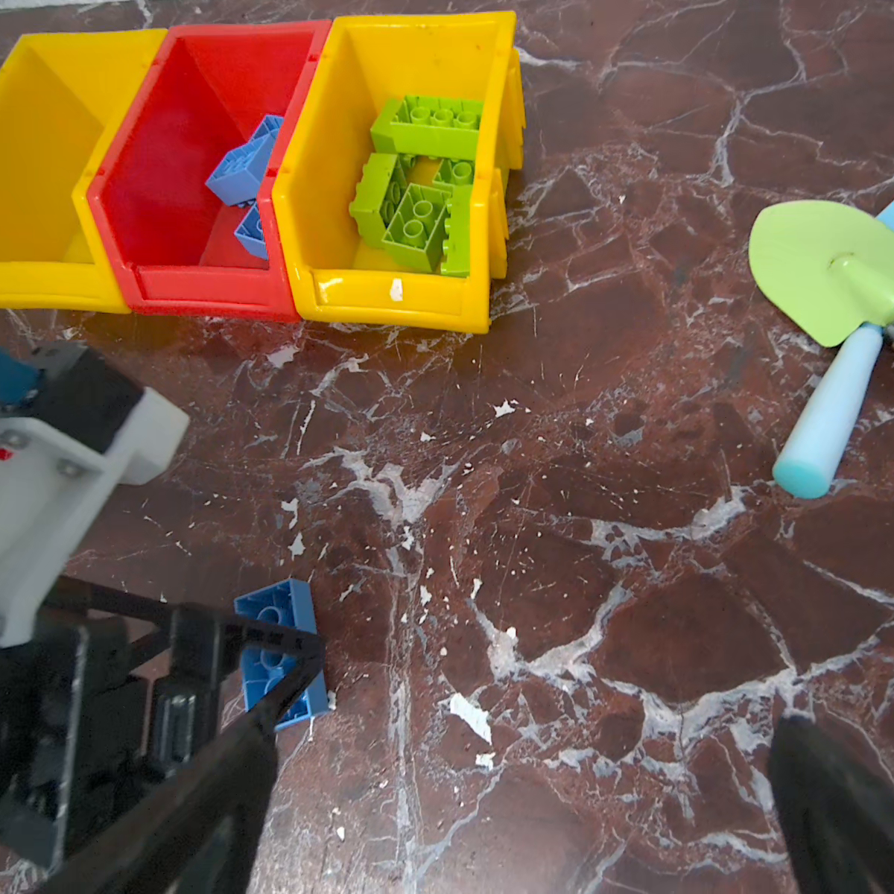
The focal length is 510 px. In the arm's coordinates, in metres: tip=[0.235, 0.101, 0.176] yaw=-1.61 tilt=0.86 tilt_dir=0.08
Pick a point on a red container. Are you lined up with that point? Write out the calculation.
Red container: pixel (229, 76)
Going straight down, the gripper lands at: (557, 695)
Error right in the image ≈ -0.216 m
Error up in the image ≈ 0.379 m
Image right, in the arm's axes = (cos(yaw), sin(yaw)) = (cos(-1.61), sin(-1.61)) = (-0.039, -0.999)
Image up, in the arm's axes = (-sin(yaw), cos(yaw)) = (0.999, -0.039)
Move = error right * image right + error up * image up = -0.216 * (-0.039, -0.999) + 0.379 * (0.999, -0.039) = (0.387, 0.201) m
Goal = tip + move = (0.235, 0.101) + (0.387, 0.201) = (0.622, 0.302) m
Distance to move = sqrt(0.387^2 + 0.201^2) = 0.436 m
Lined up (within 0.02 m)? 0.436 >= 0.02, so no
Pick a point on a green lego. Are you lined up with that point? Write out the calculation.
Green lego: pixel (452, 237)
Going straight down, the gripper lands at: (557, 695)
Error right in the image ≈ -0.054 m
Error up in the image ≈ 0.242 m
Image right, in the arm's axes = (cos(yaw), sin(yaw)) = (cos(-1.61), sin(-1.61)) = (-0.039, -0.999)
Image up, in the arm's axes = (-sin(yaw), cos(yaw)) = (0.999, -0.039)
Move = error right * image right + error up * image up = -0.054 * (-0.039, -0.999) + 0.242 * (0.999, -0.039) = (0.244, 0.045) m
Goal = tip + move = (0.235, 0.101) + (0.244, 0.045) = (0.479, 0.146) m
Distance to move = sqrt(0.244^2 + 0.045^2) = 0.248 m
Lined up (within 0.02 m)? 0.248 >= 0.02, so no
